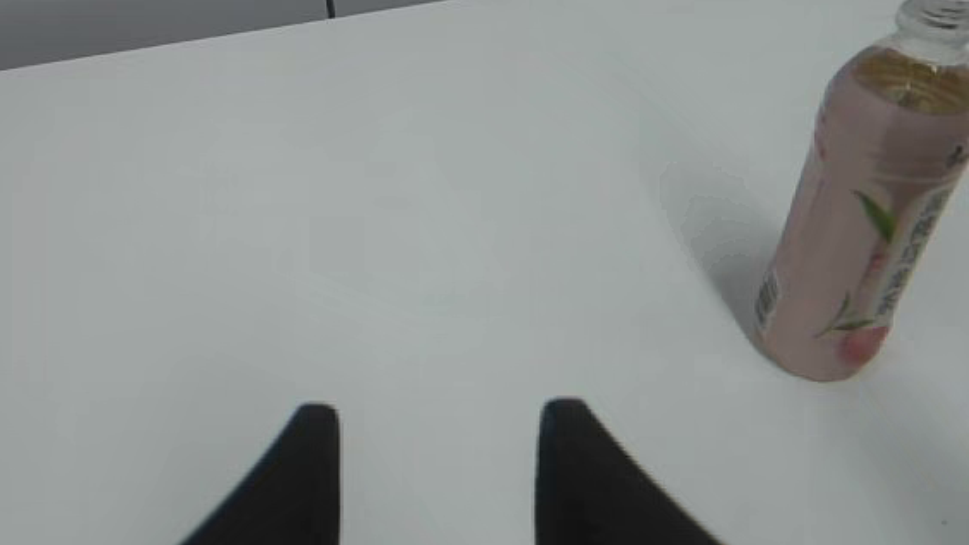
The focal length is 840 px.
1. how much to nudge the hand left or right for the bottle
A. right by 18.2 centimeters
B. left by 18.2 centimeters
A.
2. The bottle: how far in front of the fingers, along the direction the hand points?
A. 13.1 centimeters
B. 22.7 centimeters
B.
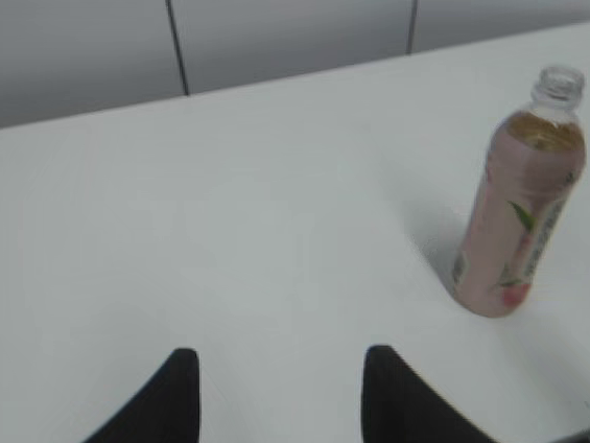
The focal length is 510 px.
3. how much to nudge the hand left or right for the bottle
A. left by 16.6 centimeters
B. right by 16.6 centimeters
B.
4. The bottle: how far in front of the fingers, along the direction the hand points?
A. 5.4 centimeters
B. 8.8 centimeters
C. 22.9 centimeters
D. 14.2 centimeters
C.
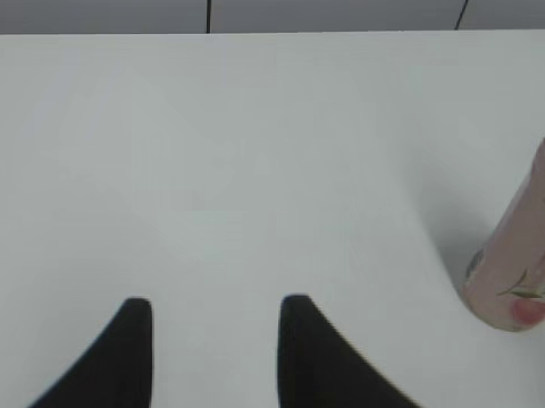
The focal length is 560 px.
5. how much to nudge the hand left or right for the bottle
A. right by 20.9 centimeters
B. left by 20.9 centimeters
A.
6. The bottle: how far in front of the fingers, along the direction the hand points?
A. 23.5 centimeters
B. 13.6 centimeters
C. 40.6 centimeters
A.
